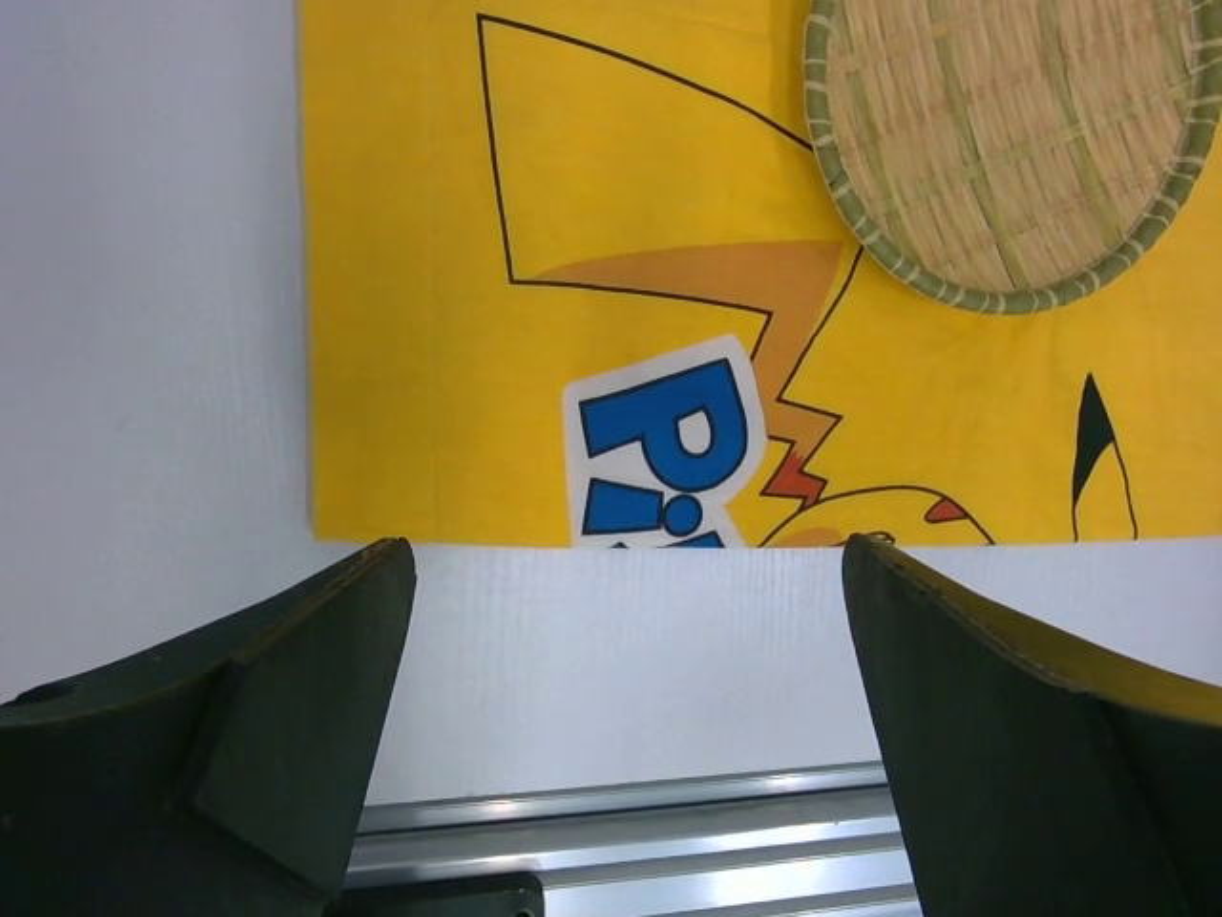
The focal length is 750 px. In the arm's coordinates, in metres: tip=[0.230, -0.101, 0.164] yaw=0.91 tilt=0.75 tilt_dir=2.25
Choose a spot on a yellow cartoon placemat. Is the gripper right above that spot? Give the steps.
Yellow cartoon placemat: pixel (604, 323)
Spot straight below the gripper: (551, 456)
Offset right in the image ≈ 0.021 m
Offset up in the image ≈ 0.051 m
Image right, in the arm's axes = (cos(yaw), sin(yaw)) = (cos(0.91), sin(0.91)) = (0.614, 0.790)
Image up, in the arm's axes = (-sin(yaw), cos(yaw)) = (-0.790, 0.614)
Move = offset right · image right + offset up · image up = 0.021 · (0.614, 0.790) + 0.051 · (-0.790, 0.614) = (-0.027, 0.048) m
Goal = tip + move = (0.230, -0.101) + (-0.027, 0.048) = (0.203, -0.053) m
Distance to move = √((-0.027)² + 0.048²) = 0.055 m
Lined up (within 0.02 m)? 0.055 ≥ 0.02, so no
